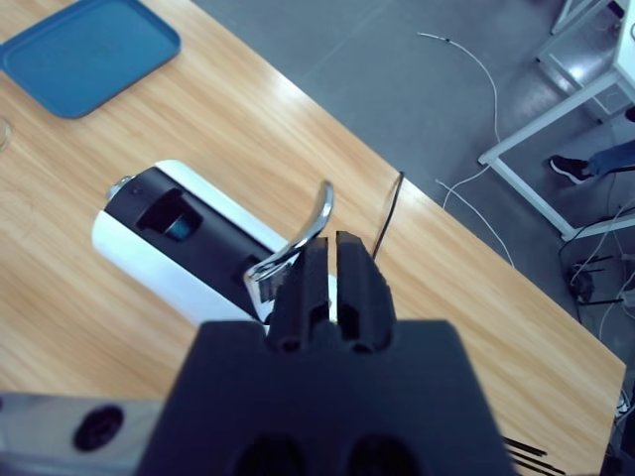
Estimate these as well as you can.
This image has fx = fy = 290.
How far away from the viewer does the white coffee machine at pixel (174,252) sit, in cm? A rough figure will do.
Maybe 22 centimetres.
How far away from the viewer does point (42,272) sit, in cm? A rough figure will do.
Maybe 36 centimetres.
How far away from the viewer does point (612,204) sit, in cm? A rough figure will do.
Maybe 203 centimetres.
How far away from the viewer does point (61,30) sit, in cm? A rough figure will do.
Maybe 43 centimetres.
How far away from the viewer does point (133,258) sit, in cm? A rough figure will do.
Maybe 22 centimetres.
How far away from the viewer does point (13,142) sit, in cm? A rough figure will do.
Maybe 38 centimetres.
